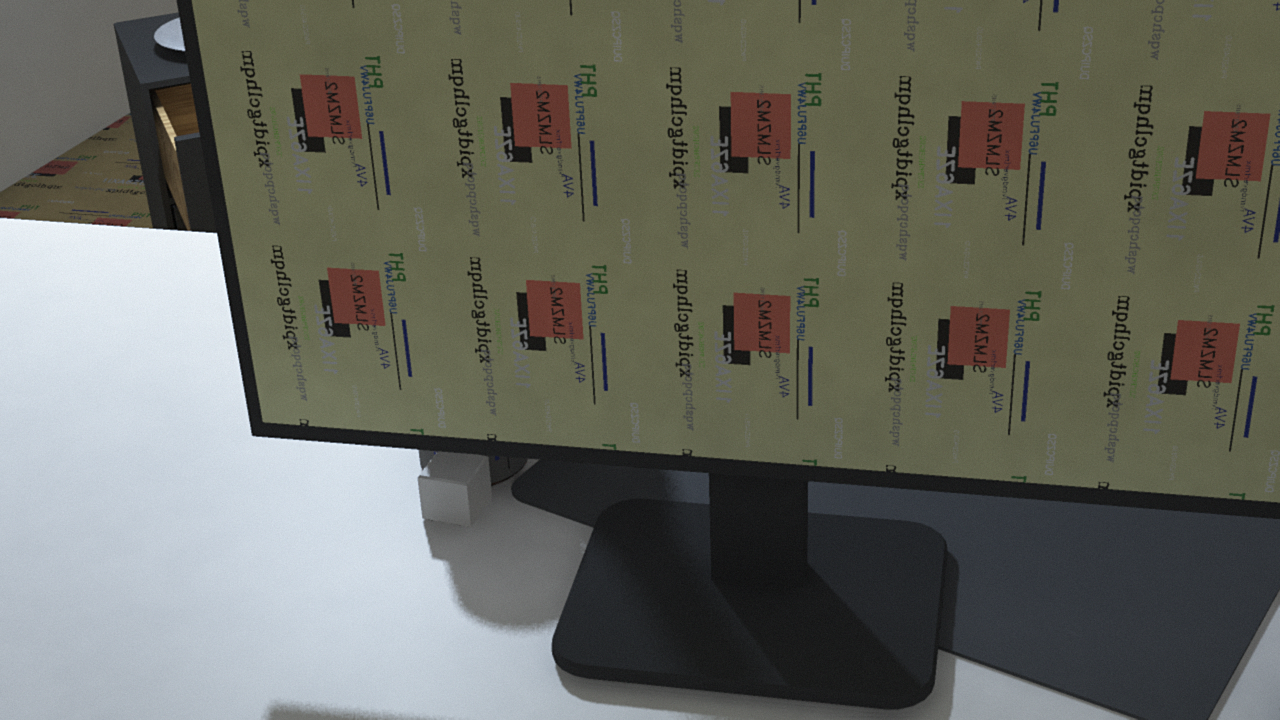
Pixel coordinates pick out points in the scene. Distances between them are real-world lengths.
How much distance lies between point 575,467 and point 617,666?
221 millimetres

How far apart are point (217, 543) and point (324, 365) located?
18.1 cm

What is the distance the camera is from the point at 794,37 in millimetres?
912

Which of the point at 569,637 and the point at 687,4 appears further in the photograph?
the point at 569,637

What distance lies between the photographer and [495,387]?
1.05 m

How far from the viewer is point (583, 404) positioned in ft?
3.44

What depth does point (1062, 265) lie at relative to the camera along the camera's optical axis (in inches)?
37.21

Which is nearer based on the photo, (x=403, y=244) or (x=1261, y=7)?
(x=1261, y=7)

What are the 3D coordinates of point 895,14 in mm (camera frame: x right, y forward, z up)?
(124, 895, 168)

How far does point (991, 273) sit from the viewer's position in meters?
0.96

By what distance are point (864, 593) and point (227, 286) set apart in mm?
412

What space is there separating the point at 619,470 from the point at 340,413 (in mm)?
221

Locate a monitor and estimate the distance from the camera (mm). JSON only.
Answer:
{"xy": [762, 281], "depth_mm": 985}

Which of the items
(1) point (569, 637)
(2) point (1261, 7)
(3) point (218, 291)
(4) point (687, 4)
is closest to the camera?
(2) point (1261, 7)

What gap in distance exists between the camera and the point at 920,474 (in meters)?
1.03

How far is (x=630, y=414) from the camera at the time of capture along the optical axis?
1045 mm

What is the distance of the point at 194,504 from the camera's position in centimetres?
121.9

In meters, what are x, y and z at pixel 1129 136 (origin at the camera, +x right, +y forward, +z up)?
(0.240, 0.903, 0.110)
